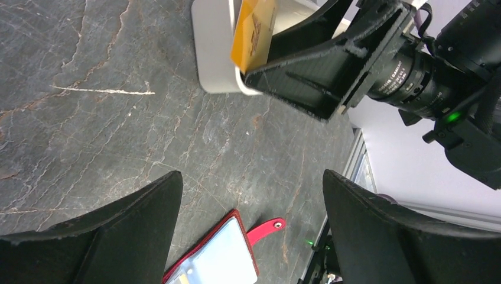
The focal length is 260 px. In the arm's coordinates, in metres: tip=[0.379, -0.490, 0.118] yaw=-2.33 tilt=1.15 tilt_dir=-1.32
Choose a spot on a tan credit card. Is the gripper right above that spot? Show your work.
Tan credit card: at (249, 36)
Going straight down, the gripper lands at: (158, 165)
Gap right in the image ≈ 0.039 m
Gap up in the image ≈ 0.102 m
Image right, in the arm's axes = (cos(yaw), sin(yaw)) = (cos(-2.33), sin(-2.33)) = (-0.688, -0.725)
Image up, in the arm's axes = (-sin(yaw), cos(yaw)) = (0.725, -0.688)
Move = gap right · image right + gap up · image up = 0.039 · (-0.688, -0.725) + 0.102 · (0.725, -0.688) = (0.047, -0.098) m
Goal = tip + move = (0.379, -0.490) + (0.047, -0.098) = (0.426, -0.588) m
Distance to move = √(0.047² + (-0.098)²) = 0.109 m
Lined up (within 0.02 m)? 0.109 ≥ 0.02, so no
